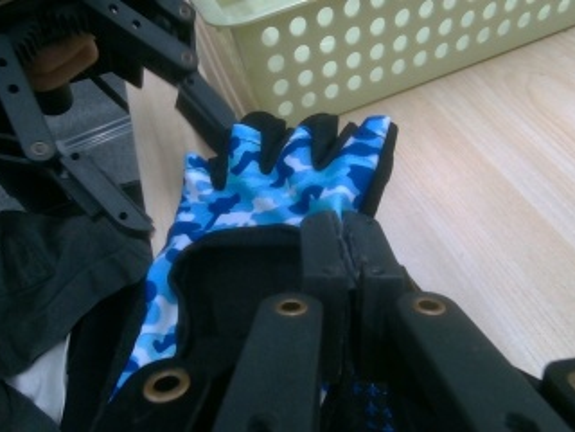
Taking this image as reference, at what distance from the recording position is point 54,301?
314 mm

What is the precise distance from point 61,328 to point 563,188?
13.47 inches

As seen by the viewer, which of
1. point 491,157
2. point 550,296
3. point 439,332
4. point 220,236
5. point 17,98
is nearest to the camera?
point 439,332

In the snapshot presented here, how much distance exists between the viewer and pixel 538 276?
0.565 ft

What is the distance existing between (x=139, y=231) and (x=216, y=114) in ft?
0.187

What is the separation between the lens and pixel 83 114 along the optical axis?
1356 mm

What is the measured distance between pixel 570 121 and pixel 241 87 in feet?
0.697

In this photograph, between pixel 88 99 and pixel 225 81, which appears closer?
pixel 225 81

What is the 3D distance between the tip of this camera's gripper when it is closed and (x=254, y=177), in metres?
0.033

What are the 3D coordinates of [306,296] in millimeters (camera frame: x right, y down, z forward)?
(4, 15, 72)

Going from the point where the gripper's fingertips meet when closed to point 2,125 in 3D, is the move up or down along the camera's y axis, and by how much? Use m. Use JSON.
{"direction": "up", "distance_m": 0.040}

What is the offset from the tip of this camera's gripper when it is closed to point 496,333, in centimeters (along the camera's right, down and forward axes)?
(7.6, 4.3, 4.9)

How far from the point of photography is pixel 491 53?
0.254 metres

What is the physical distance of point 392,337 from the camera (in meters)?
0.071

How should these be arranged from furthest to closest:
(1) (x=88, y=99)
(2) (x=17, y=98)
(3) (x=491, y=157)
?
(1) (x=88, y=99)
(3) (x=491, y=157)
(2) (x=17, y=98)

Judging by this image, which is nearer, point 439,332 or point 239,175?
point 439,332

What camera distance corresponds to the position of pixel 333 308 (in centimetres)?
7.5

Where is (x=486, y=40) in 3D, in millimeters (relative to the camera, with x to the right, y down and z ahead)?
(127, -112, 244)

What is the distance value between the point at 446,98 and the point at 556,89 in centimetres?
6.5

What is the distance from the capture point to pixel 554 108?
8.90 inches

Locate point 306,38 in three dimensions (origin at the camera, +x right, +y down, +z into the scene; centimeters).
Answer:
(1.0, -9.1, 20.1)

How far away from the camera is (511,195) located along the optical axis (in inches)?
7.79

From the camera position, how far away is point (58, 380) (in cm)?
28.4

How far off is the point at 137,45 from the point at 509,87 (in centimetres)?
21.8

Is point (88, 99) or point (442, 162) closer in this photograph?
point (442, 162)

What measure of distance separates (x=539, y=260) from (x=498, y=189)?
43 millimetres

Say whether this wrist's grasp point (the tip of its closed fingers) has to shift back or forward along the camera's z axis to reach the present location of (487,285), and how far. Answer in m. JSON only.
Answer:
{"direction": "forward", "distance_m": 0.062}
